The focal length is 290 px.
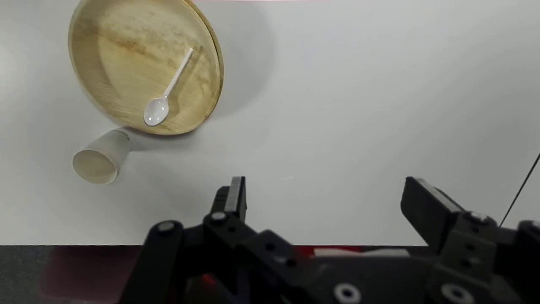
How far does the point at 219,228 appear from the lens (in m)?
0.107

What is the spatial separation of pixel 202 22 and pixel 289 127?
25.3cm

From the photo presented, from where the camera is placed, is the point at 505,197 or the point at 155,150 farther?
the point at 505,197

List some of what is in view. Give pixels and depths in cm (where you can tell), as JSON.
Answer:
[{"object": "tan plate", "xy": [126, 63], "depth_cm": 49.8}, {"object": "whitish cup", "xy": [103, 156]}, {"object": "white spoon", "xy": [168, 92], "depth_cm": 50.7}]

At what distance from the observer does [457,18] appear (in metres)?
0.473

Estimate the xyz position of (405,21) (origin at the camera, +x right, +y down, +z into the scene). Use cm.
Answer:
(23.0, -21.4, 47.6)

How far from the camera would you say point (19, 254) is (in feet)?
5.715

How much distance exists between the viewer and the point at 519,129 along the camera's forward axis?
0.573 m

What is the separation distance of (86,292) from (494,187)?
1.204 meters

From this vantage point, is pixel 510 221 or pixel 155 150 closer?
pixel 155 150

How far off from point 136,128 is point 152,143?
0.227 ft

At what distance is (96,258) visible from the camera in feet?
3.053

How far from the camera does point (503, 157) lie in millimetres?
607

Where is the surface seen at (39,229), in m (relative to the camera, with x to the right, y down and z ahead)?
(-0.582, 0.200, 0.744)

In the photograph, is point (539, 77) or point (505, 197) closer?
point (539, 77)

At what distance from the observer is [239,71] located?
1.716 feet

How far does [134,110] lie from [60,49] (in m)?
0.160

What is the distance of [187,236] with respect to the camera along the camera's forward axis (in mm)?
112
